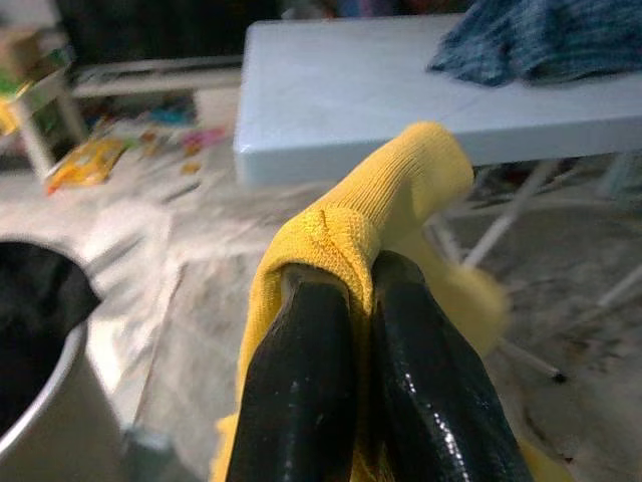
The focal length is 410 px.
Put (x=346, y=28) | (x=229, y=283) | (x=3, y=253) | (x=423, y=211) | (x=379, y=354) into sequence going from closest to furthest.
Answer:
1. (x=379, y=354)
2. (x=423, y=211)
3. (x=3, y=253)
4. (x=346, y=28)
5. (x=229, y=283)

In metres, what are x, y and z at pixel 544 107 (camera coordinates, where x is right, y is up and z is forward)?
(0.254, 0.154, 0.469)

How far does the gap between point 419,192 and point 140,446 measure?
65.4 cm

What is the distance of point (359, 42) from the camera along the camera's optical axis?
2.775ft

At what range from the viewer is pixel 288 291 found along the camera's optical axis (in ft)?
0.255

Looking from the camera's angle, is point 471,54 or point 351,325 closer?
point 351,325

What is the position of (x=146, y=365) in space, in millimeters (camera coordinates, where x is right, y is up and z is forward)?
(-447, -312, 1020)

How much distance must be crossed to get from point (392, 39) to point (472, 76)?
37.1cm

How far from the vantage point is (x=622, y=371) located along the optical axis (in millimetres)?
993

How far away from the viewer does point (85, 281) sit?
1.475 feet

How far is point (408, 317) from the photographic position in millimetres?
65

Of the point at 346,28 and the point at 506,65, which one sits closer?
the point at 506,65

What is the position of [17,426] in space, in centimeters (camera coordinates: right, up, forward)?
(-23.5, -14.1, 31.0)

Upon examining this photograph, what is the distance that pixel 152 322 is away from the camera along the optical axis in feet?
3.692

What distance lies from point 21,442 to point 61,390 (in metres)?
0.049

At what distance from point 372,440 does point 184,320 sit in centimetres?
114.6

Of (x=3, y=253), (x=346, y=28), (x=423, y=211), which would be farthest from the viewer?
(x=346, y=28)

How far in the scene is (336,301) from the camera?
67 mm

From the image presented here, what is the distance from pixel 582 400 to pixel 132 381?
106.3 cm

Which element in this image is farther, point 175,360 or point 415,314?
point 175,360

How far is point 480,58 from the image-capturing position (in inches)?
21.56

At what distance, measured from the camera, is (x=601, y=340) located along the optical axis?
1.065 m

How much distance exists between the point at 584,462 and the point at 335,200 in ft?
3.386
